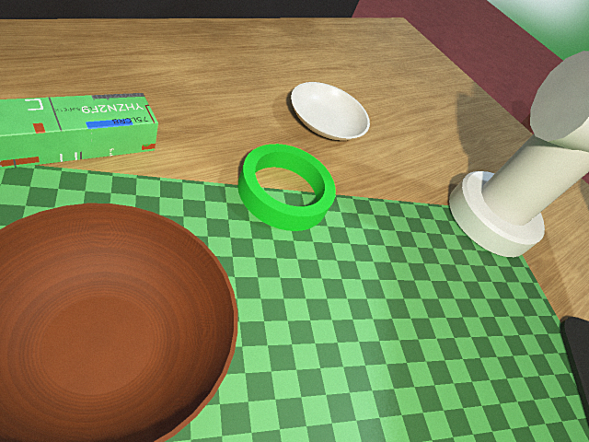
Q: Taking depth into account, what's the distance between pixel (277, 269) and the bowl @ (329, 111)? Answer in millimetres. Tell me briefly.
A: Around 272 millimeters.
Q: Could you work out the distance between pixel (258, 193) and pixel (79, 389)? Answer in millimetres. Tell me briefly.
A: approx 219 millimeters
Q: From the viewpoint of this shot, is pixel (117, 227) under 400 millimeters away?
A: yes
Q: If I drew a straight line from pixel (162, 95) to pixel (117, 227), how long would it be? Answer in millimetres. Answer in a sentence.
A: I get 223 millimeters.
